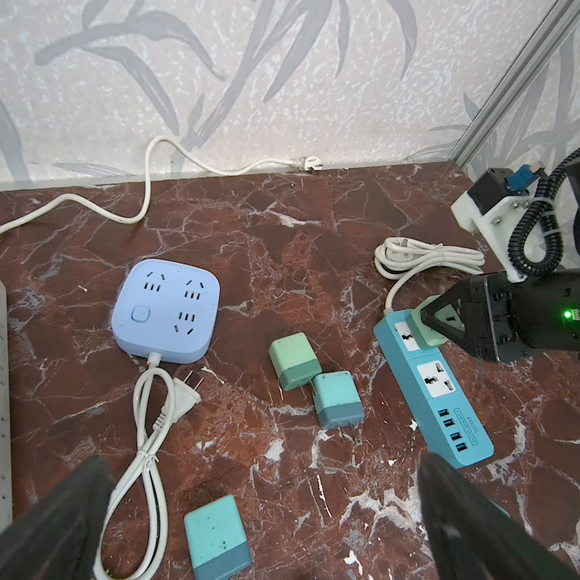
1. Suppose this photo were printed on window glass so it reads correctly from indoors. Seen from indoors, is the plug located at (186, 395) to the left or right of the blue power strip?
Left.
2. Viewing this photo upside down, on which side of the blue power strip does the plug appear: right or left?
Right.
